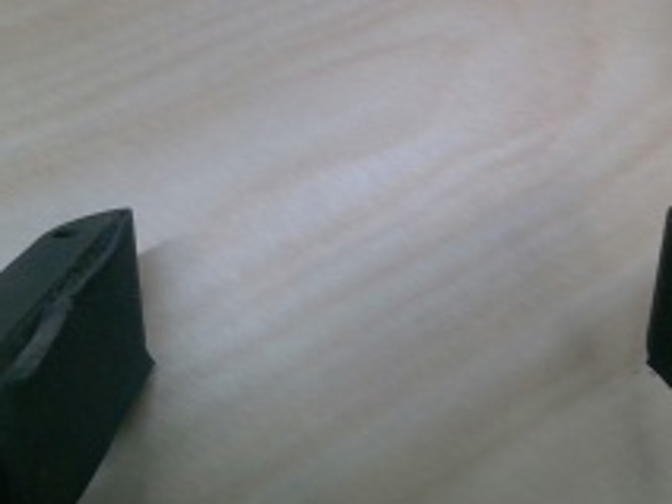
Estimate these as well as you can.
The actual distance between the point at (638, 283) and the point at (404, 378) is close to 0.04 metres.
The actual distance between the point at (17, 99) and the point at (359, 454) is close to 0.08 metres.
The actual distance between the point at (362, 312) and the point at (166, 80) is close to 0.05 metres.
The z-distance from the camera to the point at (359, 454) is 0.11 metres.
Along the camera's viewing axis, the point at (404, 378) is 0.11 metres out.
The camera is separated from the point at (362, 312) by 0.11 metres.
Looking through the camera, the point at (17, 99) is about 0.11 metres away.
